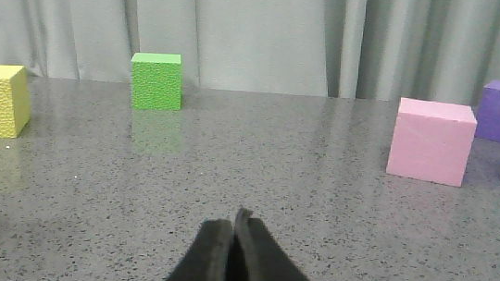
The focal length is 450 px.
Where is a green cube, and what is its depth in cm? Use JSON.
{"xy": [155, 71], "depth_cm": 55.3}
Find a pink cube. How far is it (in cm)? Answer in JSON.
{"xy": [432, 136], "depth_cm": 39.5}
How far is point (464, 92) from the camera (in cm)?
69.3
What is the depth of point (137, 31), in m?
0.680
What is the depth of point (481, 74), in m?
0.708
